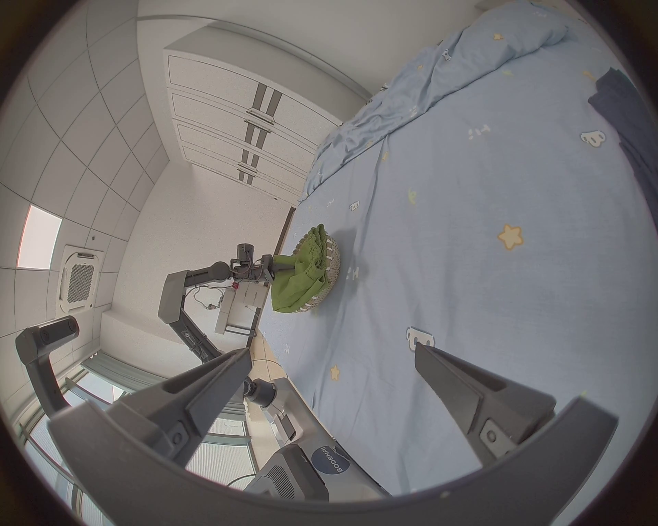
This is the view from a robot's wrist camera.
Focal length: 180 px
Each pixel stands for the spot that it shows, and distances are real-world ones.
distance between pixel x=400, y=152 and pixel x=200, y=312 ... 372.5 cm.
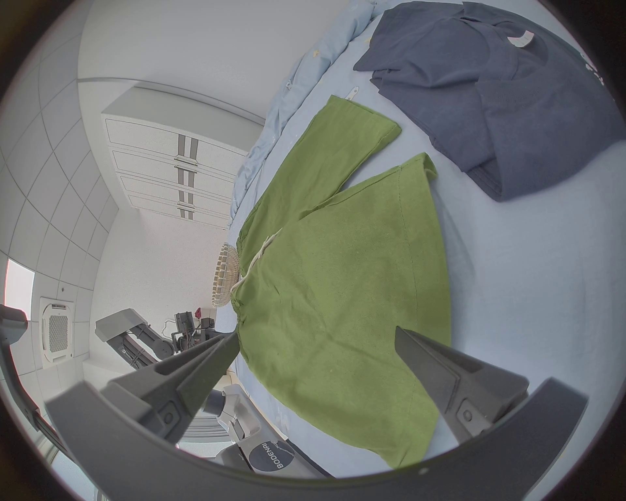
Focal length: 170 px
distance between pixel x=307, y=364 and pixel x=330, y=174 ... 25.2 cm.
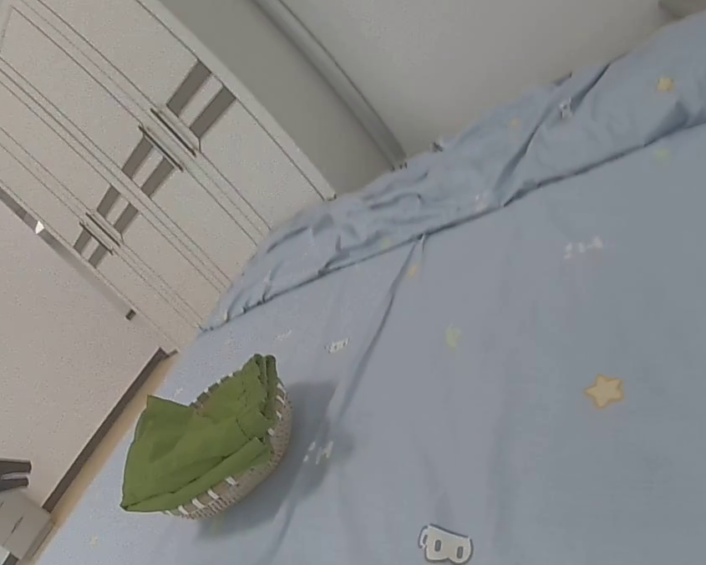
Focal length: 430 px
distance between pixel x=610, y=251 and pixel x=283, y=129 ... 119.9 cm.
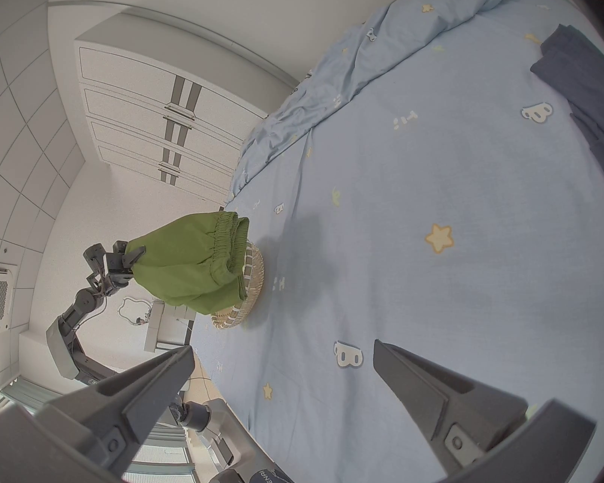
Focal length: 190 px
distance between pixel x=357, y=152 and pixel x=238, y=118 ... 116.7 cm.
